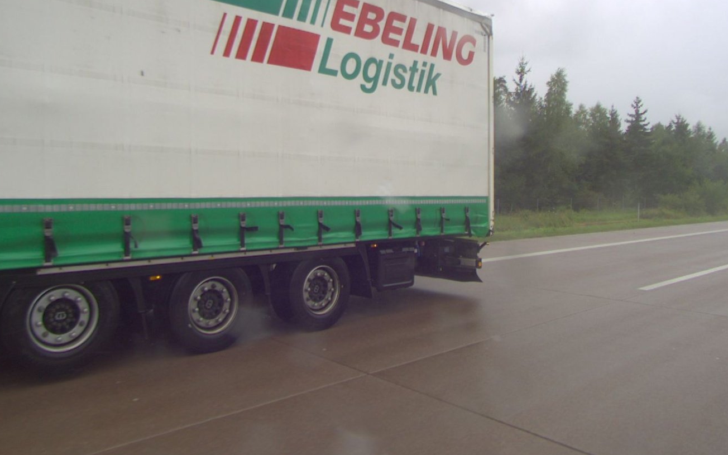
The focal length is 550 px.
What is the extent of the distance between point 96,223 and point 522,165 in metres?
45.6

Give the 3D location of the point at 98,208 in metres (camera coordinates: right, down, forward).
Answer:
(-2.12, -0.15, 4.36)

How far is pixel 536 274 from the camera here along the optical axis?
10.5 m

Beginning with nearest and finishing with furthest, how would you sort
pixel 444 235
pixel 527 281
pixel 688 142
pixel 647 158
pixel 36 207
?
pixel 36 207 → pixel 444 235 → pixel 527 281 → pixel 647 158 → pixel 688 142

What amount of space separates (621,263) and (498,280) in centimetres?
418

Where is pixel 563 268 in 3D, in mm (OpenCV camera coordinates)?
(4014, 781, 11414)

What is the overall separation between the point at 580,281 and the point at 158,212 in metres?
7.49

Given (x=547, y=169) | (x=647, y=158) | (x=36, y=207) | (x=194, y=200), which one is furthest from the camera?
(x=647, y=158)

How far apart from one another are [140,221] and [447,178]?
4083 mm

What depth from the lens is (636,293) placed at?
8635mm

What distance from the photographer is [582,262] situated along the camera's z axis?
12224 millimetres

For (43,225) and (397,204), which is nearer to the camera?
(43,225)

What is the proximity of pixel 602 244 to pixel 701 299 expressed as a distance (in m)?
9.07

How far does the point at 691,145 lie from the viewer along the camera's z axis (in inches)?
2821

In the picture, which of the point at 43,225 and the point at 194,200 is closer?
the point at 43,225

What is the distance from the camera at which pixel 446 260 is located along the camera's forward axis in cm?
744

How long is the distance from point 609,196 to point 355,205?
186ft

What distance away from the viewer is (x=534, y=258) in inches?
515

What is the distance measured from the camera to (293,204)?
567 centimetres

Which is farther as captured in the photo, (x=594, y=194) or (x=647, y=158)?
(x=647, y=158)

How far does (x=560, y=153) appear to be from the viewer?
50734 mm

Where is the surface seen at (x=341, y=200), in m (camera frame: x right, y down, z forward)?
(-0.25, -0.29, 6.11)

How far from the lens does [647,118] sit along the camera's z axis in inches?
2450
